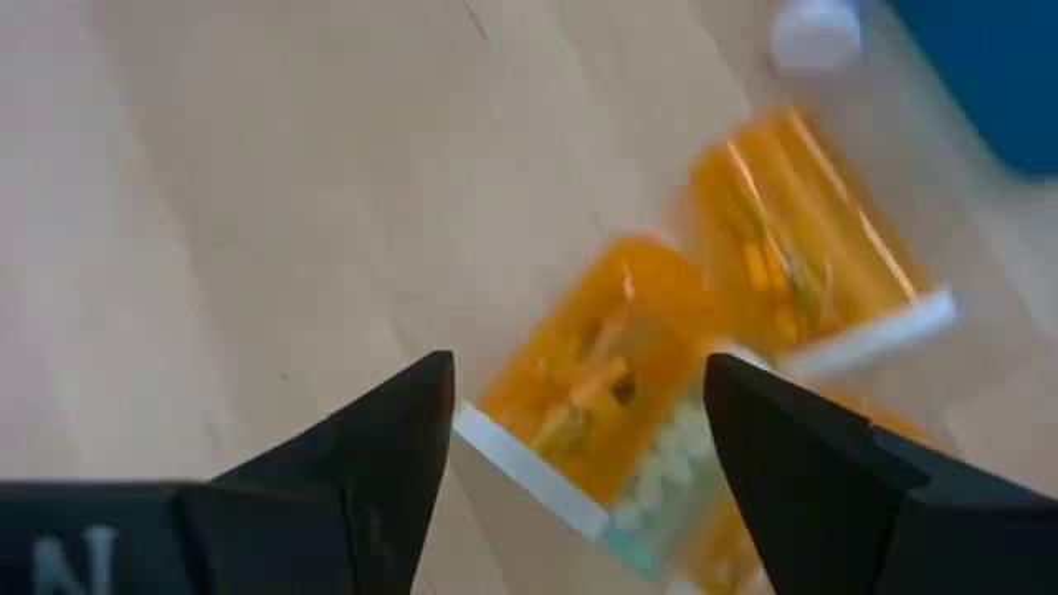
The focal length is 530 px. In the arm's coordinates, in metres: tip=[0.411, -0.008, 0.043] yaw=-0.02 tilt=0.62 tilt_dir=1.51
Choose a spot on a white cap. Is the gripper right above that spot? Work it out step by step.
White cap: pixel (817, 30)
Where the gripper would land: (563, 398)
Error right in the image ≈ 0.086 m
Error up in the image ≈ 0.120 m
Image right, in the arm's axes = (cos(yaw), sin(yaw)) = (cos(-0.02), sin(-0.02)) = (1.000, -0.020)
Image up, in the arm's axes = (-sin(yaw), cos(yaw)) = (0.020, 1.000)
Move = error right * image right + error up * image up = 0.086 * (1.000, -0.020) + 0.120 * (0.020, 1.000) = (0.088, 0.118) m
Goal = tip + move = (0.411, -0.008) + (0.088, 0.118) = (0.499, 0.110) m
Length of the move = sqrt(0.088^2 + 0.118^2) = 0.147 m
Lined up (within 0.02 m)? 0.147 >= 0.02, so no
